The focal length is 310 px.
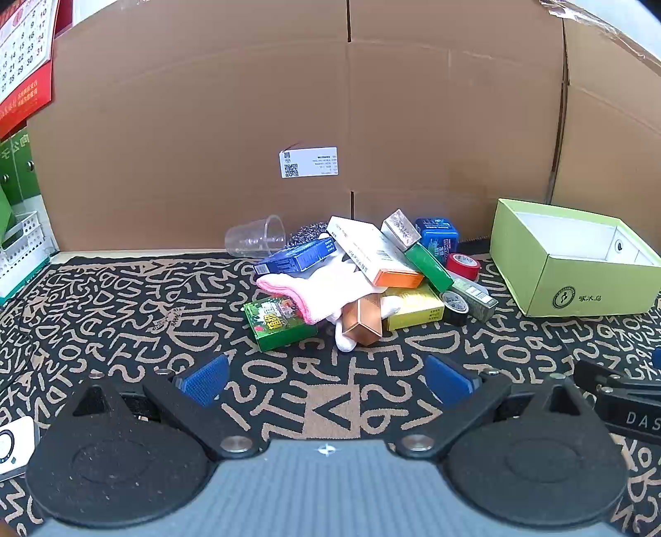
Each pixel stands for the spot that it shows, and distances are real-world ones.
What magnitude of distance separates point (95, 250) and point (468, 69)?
0.76 meters

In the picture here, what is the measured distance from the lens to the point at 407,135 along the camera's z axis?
0.38m

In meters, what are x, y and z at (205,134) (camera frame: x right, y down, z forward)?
(-0.180, -0.208, 0.400)

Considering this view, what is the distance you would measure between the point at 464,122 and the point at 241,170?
32.9 cm

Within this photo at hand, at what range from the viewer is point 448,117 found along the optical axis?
0.35 meters

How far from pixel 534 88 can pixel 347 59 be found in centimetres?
27.5

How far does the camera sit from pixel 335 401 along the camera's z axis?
23.0 cm

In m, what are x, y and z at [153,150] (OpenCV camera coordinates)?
(-0.285, -0.202, 0.418)

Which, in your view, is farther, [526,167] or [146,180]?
[146,180]

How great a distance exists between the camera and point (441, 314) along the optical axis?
1.004 ft

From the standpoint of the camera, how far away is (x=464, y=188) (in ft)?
1.33

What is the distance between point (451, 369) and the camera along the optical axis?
0.323ft

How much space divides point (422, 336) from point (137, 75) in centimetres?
55.9

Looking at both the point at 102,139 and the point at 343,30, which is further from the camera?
the point at 102,139

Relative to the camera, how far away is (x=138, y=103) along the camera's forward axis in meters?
0.38

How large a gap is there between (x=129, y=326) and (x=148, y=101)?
1.143 ft

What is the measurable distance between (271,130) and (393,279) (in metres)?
0.27

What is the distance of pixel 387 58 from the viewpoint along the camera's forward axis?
32.0cm

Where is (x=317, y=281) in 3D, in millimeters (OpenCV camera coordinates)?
(-8, 8, 292)

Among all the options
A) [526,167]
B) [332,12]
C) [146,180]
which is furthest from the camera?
[146,180]

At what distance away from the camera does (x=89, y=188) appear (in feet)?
1.52

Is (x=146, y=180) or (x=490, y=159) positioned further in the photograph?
(x=146, y=180)

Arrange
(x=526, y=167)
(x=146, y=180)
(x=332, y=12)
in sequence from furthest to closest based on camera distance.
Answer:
(x=146, y=180) > (x=526, y=167) > (x=332, y=12)
